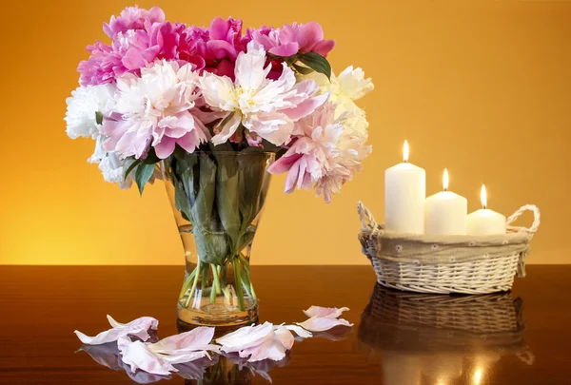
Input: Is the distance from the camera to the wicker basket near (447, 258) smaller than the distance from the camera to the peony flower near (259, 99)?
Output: Nope.
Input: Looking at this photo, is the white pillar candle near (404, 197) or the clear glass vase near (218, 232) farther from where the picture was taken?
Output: The white pillar candle.
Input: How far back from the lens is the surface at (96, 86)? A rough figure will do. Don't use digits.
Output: Four feet.
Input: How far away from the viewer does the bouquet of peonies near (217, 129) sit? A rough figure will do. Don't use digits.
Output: Four feet.
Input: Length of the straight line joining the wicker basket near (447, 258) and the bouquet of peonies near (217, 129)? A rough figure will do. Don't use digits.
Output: Two feet.
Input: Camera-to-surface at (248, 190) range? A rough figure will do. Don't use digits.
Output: Five feet.
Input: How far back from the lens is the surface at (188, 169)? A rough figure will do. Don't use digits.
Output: Four feet.
